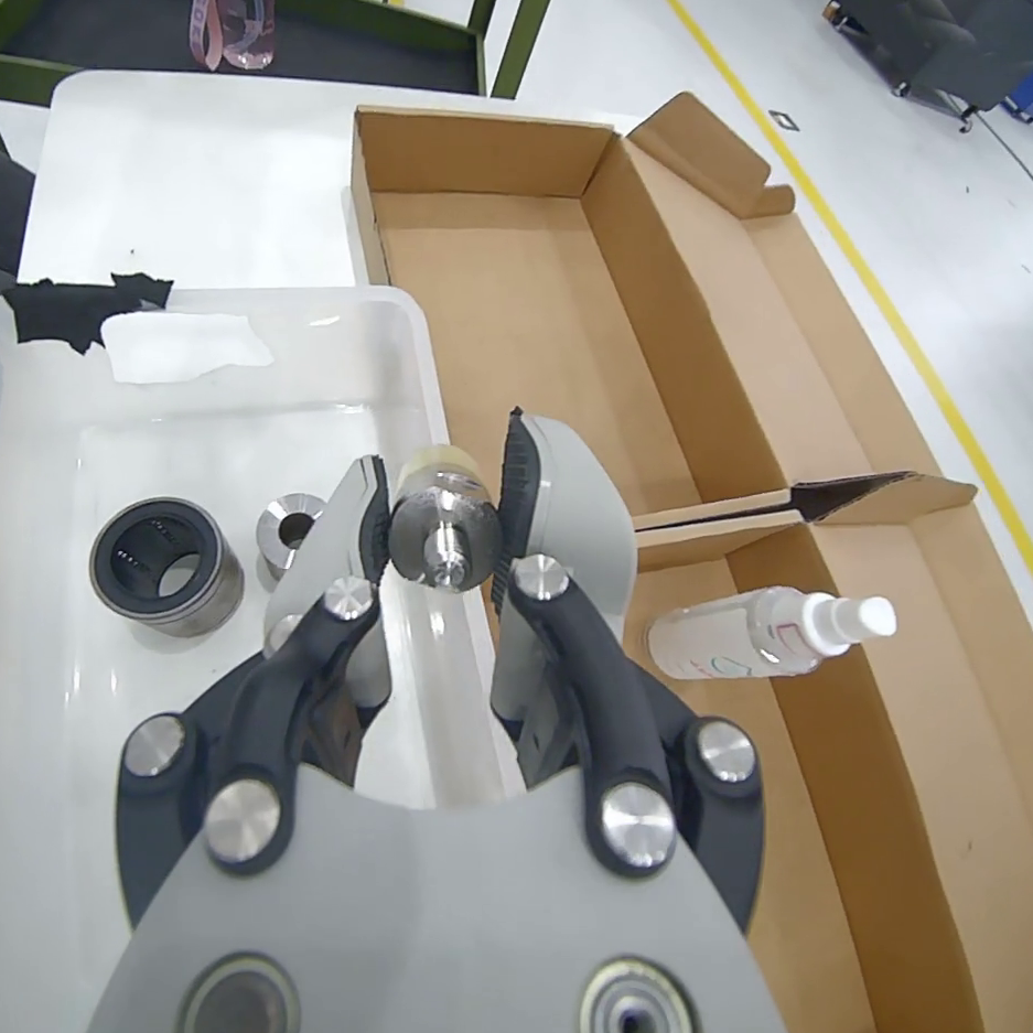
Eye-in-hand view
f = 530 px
Since the white cap seen at column 841, row 620 won't move, the metal cylinder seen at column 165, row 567 must go to the right in the image to meet it.
The metal cylinder, as compared with the white-capped bottle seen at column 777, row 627, is found further to the left in the image.
